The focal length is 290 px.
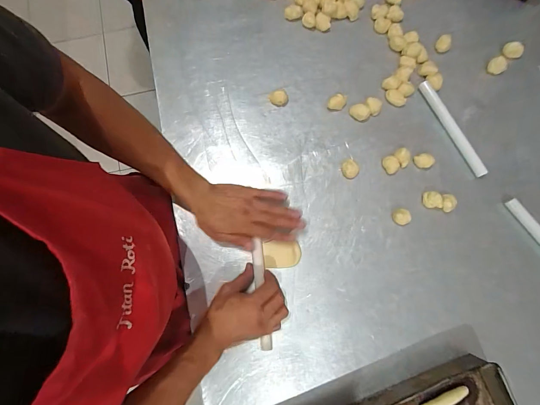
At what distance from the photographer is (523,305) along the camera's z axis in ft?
1.666

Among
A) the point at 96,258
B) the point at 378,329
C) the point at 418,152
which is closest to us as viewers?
the point at 96,258

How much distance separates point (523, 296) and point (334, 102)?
0.487m

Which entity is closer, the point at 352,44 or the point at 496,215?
the point at 496,215

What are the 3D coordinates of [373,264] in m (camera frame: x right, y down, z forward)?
(0.189, 0.114, 0.533)

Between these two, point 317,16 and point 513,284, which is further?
point 317,16

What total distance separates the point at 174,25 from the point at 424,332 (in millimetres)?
788

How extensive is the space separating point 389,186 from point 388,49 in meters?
0.293

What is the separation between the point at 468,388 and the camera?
1.592ft

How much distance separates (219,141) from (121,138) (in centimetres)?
20.7

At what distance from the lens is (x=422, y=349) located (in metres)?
0.515

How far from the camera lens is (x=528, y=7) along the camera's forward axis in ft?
2.004

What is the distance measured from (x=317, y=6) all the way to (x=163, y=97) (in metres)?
0.383

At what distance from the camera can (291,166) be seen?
22.53 inches

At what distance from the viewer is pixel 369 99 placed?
574mm

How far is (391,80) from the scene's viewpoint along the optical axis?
1.921 ft

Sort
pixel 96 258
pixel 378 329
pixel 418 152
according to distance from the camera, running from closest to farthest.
pixel 96 258 < pixel 378 329 < pixel 418 152

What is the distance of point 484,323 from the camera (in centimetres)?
50.8

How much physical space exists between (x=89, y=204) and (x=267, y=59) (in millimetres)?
486

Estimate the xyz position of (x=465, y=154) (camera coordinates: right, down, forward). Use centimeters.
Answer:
(37.7, -9.3, 56.4)

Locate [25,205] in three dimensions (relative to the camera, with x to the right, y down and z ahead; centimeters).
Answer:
(-16.6, 0.2, 19.8)

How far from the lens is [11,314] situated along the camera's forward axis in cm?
18.5

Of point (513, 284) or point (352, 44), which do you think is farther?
point (352, 44)
